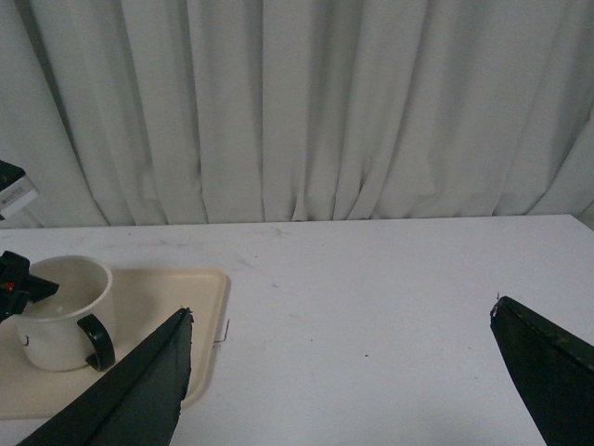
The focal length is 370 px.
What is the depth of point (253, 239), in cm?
62.3
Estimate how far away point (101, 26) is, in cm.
45.4
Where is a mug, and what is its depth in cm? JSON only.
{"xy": [67, 330], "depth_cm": 35.2}
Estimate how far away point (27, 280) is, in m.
0.346
